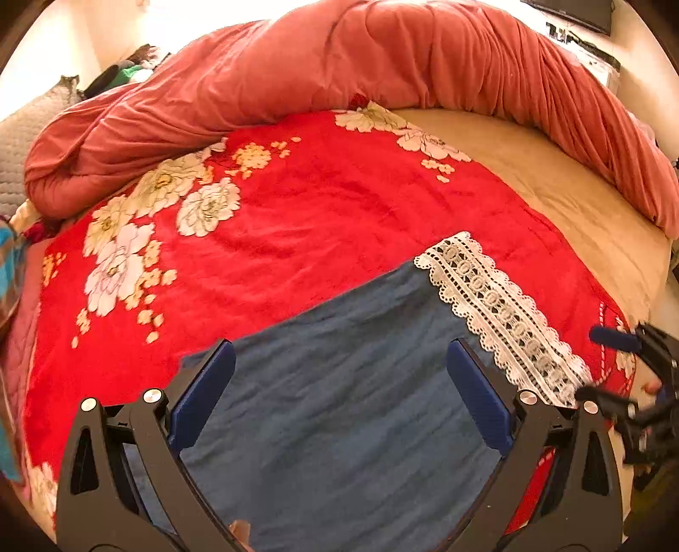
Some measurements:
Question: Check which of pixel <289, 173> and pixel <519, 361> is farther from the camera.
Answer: Pixel <289, 173>, I'd say.

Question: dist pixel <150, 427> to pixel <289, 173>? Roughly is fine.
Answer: Straight line: 36 centimeters.

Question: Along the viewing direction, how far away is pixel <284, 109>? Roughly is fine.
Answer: Pixel <284, 109> sits about 43 centimeters away.

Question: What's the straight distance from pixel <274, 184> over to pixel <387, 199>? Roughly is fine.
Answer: Looks like 16 centimeters.

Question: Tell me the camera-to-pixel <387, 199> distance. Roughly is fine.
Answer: Depth: 30 centimeters.

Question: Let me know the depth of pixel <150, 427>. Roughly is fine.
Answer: It's 5 centimeters away.

